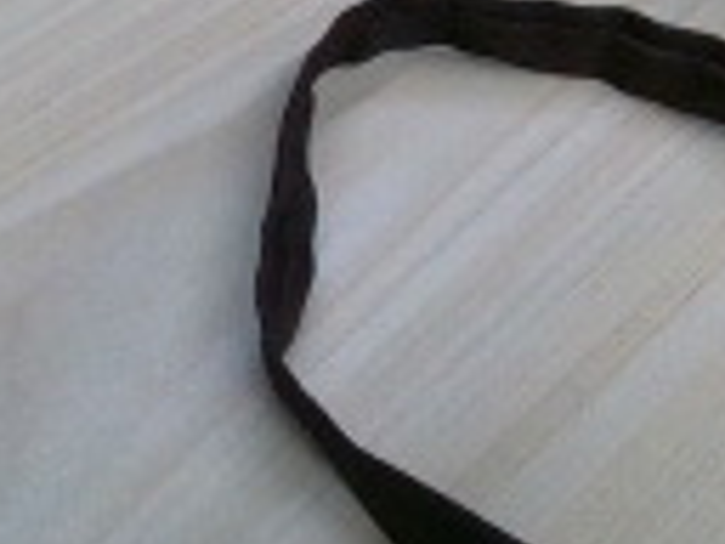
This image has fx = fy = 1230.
Question: Answer this for the image: pixel (501, 82) closer to the camera than pixel (699, 461)? Reply YES or NO.
Answer: NO

Question: Tell me the distance between the camera and pixel (444, 263).
Answer: I'd say 18.6 cm.

Question: Give me the depth of pixel (212, 212).
Answer: Close to 18.6 cm.

